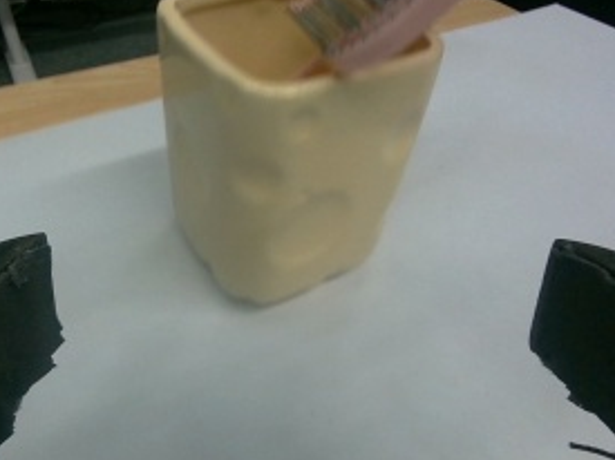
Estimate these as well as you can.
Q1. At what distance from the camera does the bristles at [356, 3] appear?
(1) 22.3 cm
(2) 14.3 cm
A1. 2

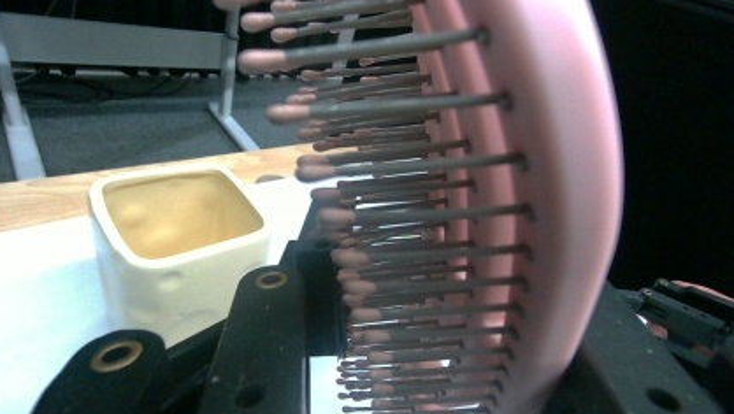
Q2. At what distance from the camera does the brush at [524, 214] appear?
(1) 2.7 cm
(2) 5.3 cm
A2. 2

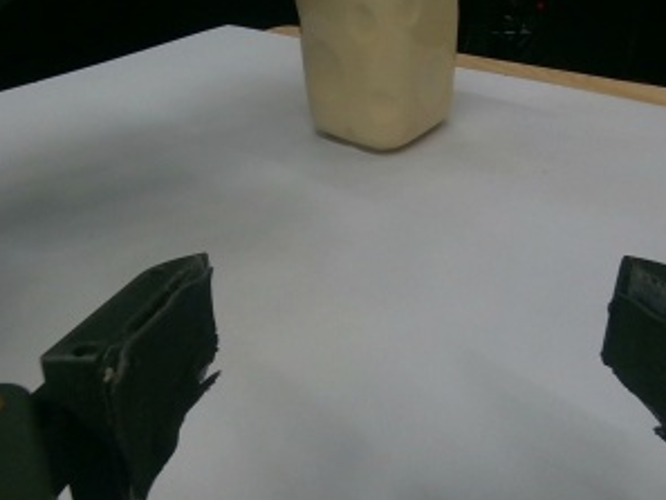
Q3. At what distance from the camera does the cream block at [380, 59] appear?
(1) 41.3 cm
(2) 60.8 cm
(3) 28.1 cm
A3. 3

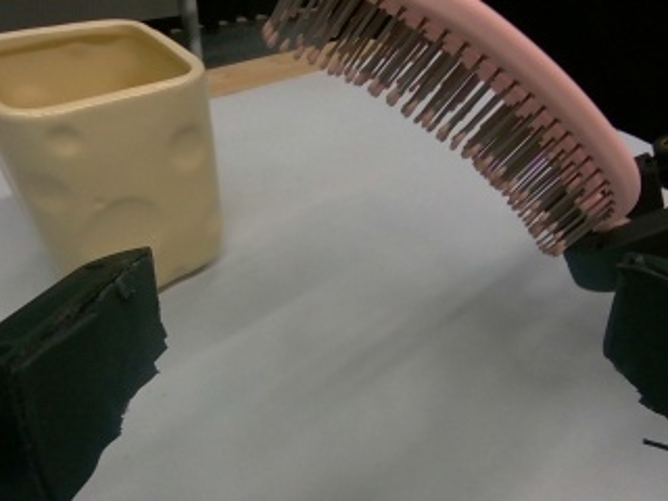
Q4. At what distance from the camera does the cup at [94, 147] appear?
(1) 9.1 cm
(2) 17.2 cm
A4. 2

